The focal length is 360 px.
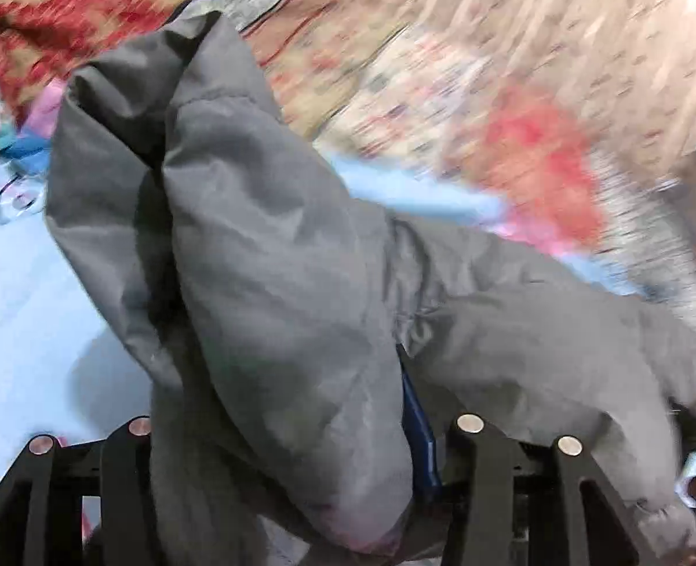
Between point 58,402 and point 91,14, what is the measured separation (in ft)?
1.46

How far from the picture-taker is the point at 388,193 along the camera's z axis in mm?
339

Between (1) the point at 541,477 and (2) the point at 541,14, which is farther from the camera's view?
(2) the point at 541,14

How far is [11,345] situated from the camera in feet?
0.53

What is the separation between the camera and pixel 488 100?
0.44 m

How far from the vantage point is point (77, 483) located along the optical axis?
5.2cm

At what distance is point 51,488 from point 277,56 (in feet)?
1.56

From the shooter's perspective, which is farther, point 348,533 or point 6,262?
point 6,262

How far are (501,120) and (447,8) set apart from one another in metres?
0.63

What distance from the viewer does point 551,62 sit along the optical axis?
2.698ft

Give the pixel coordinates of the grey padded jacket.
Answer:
(279,279)

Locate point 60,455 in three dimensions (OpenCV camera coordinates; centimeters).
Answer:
(-6.4, 4.1, 5.5)

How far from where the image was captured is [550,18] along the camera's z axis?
28.20 inches

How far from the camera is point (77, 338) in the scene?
7.59 inches

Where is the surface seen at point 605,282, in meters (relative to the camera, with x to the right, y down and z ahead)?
(0.368, 0.004, 0.408)

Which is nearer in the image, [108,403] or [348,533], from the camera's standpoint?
[348,533]

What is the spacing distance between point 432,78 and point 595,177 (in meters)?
0.35

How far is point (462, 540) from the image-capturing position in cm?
4.7
